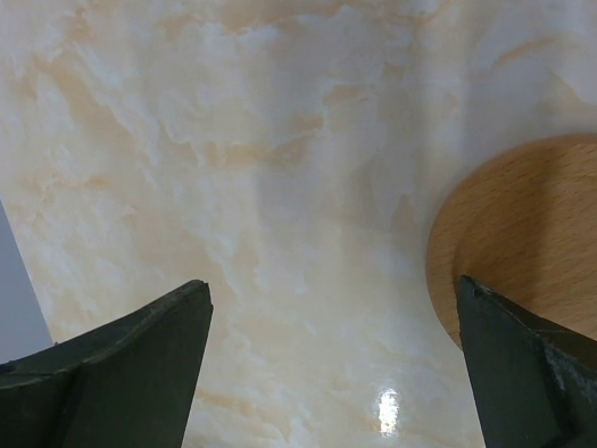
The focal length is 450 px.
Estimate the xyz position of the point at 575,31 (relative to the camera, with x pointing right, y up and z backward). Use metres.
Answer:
(0.074, 0.051, -0.113)

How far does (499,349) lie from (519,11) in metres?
0.09

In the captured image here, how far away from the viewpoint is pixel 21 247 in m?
0.29

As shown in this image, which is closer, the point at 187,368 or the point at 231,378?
the point at 187,368

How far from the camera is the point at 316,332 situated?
19.6cm

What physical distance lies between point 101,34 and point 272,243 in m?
0.12

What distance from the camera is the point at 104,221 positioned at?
0.795 ft

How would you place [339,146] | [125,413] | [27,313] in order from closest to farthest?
[125,413]
[339,146]
[27,313]

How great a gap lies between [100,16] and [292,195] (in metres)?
0.11

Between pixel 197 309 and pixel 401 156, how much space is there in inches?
3.26

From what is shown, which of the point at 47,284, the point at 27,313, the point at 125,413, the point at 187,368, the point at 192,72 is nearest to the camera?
the point at 125,413

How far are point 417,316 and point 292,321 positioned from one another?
59mm

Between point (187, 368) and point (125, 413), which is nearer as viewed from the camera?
point (125, 413)

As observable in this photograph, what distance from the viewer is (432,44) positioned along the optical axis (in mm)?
132

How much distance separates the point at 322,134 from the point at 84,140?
0.432 ft

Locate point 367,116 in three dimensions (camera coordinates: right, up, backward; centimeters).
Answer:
(2.4, 3.6, -15.0)

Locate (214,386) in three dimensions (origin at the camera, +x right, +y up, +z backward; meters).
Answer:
(-0.046, -0.090, -0.248)

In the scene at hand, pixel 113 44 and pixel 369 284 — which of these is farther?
pixel 113 44

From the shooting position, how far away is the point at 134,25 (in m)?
0.19

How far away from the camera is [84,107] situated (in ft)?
0.71

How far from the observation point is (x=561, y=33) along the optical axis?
115mm

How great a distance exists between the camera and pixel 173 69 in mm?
184

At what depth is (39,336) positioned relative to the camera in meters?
0.35
